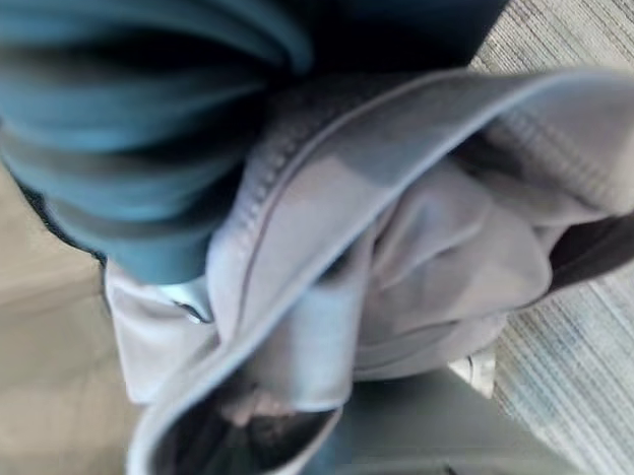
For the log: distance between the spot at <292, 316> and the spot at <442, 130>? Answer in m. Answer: It comes to 0.049 m.
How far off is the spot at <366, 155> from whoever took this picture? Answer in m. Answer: I'd estimate 0.067 m.
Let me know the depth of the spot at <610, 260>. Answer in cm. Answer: It's 11.4 cm away.
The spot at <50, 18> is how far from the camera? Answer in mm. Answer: I'd estimate 46 mm.
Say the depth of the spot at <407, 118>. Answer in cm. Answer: Roughly 6.9 cm from the viewpoint.
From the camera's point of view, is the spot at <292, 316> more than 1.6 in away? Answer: Yes
